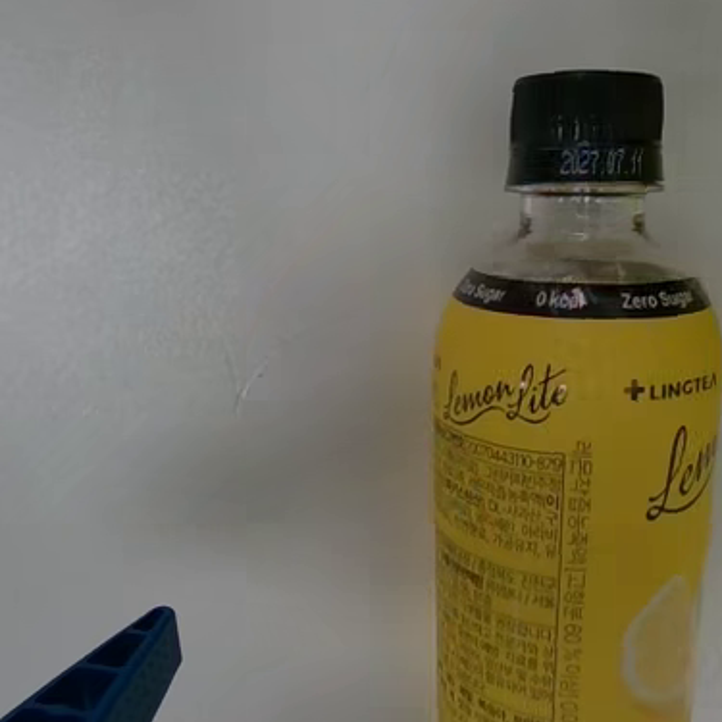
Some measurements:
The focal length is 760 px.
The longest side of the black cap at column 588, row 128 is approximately 0.029m.
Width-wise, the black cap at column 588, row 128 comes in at 0.021m.
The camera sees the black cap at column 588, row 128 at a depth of 0.142m.
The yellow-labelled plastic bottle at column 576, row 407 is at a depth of 0.139m.
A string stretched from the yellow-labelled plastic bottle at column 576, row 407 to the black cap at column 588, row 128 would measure 0.053m.
